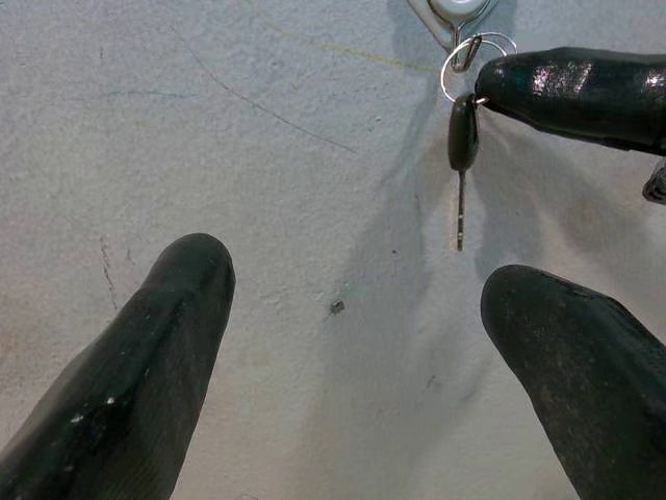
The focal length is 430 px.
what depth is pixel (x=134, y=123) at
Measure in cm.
16.7 cm
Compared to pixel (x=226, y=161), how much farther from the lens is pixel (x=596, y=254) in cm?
4.9 cm
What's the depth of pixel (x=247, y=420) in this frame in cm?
22.5 cm
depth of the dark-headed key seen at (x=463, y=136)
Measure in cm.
17.5 cm
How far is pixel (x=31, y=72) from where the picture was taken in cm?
15.6 cm
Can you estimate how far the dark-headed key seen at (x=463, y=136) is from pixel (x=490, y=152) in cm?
3.4 cm
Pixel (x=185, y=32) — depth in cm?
16.1 cm
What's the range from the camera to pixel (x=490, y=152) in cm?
20.1 cm
